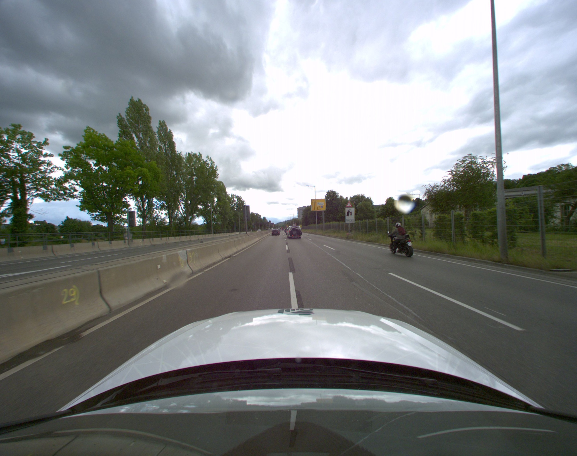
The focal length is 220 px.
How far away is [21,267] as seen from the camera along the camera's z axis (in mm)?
10127

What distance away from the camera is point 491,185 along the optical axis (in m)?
34.7

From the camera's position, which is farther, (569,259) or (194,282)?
(569,259)

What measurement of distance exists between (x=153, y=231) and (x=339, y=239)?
33859mm

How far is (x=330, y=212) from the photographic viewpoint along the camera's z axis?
238 ft

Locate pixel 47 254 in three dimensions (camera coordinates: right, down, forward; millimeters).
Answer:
(-16193, 1805, 14258)

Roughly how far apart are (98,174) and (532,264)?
1370 inches

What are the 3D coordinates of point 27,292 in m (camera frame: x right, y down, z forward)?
(-3.64, 0.90, 2.96)

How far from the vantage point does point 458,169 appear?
34.5 m

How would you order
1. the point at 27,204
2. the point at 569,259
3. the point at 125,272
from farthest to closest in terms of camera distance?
the point at 27,204
the point at 569,259
the point at 125,272

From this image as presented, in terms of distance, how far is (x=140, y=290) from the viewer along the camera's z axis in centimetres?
499

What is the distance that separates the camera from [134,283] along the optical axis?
4958 mm

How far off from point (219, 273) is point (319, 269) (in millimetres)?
3593

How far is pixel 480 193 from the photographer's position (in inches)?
1289

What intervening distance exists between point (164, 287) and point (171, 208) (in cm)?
3612

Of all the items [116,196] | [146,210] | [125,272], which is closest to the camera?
[125,272]

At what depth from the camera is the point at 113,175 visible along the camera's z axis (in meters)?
22.6

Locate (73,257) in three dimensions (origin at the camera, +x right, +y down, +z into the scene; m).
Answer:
(-14.70, 2.00, 14.46)

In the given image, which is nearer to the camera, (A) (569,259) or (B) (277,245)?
(A) (569,259)

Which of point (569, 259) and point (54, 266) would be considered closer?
point (569, 259)

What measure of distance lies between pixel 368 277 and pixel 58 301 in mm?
6660

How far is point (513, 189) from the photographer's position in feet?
160

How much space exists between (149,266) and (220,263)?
4292 mm
